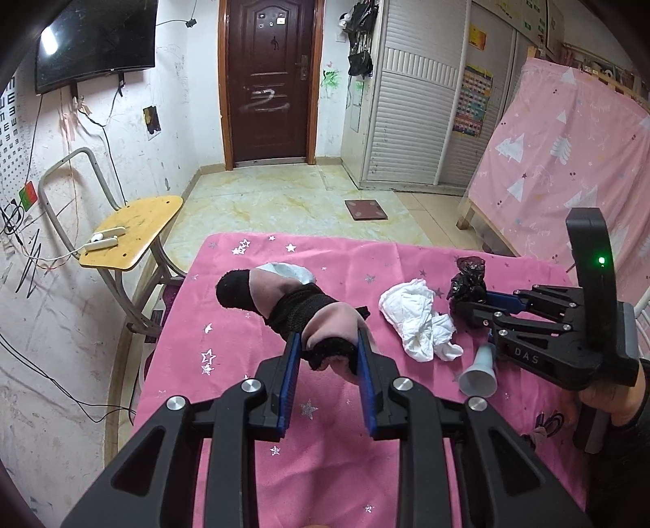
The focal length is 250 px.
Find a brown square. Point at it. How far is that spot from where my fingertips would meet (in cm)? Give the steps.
Where the fingertips would meet: pixel (326, 342), depth ~ 13.1 cm
Brown square: pixel (362, 209), depth ~ 177.8 cm
Forward = object depth - fingertip depth = 177.8 - 13.1 = 164.7 cm
Right of the fingertips ~ 26.1 cm
Down from the fingertips ~ -52.9 cm
Distance = sqrt(forward**2 + right**2 + down**2) = sqrt(164.7**2 + 26.1**2 + (-52.9)**2) = 174.9 cm
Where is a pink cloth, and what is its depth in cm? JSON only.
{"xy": [328, 472], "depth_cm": 12.7}
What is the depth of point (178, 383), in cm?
15.8
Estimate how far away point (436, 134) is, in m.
1.689
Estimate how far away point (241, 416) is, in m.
0.060
